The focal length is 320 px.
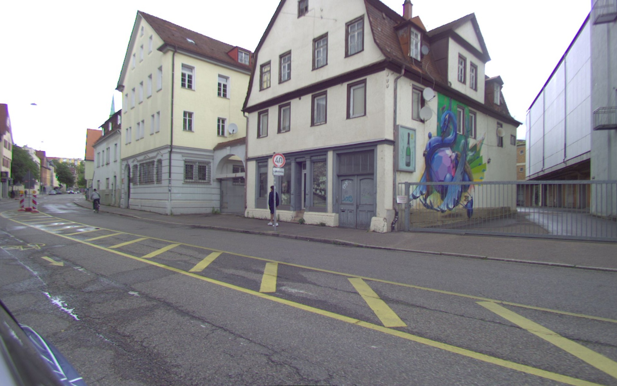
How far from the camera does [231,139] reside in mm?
24229

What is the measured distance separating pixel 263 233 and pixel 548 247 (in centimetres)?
943

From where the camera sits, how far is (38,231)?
11815 millimetres

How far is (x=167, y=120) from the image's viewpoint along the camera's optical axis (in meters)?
21.3

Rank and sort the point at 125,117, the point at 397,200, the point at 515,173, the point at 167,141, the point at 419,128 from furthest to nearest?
the point at 125,117 → the point at 515,173 → the point at 167,141 → the point at 419,128 → the point at 397,200

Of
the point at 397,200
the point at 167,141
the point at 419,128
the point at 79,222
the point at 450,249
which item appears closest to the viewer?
the point at 450,249

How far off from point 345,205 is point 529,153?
5408 centimetres

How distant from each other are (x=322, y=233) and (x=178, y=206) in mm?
13231

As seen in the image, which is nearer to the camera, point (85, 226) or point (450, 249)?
point (450, 249)

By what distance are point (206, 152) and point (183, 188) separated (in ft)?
10.00

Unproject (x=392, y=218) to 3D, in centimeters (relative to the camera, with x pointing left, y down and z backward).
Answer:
(-357, 103, -1292)

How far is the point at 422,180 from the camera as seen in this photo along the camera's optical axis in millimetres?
14648

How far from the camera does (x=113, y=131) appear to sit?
106ft

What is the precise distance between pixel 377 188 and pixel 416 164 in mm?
2500

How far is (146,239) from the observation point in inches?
394

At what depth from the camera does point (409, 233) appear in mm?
12399

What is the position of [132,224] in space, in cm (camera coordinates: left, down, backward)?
(849, 154, -1591)

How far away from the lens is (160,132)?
22052 millimetres

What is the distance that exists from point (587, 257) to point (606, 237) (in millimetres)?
3725

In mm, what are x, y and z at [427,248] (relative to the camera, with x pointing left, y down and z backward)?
(-3621, 1612, -9399)

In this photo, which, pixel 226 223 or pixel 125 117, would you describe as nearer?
pixel 226 223

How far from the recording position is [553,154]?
38.3 metres
